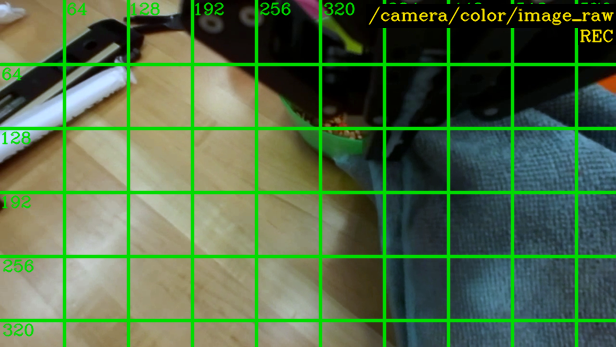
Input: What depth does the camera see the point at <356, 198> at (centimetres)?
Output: 22.3
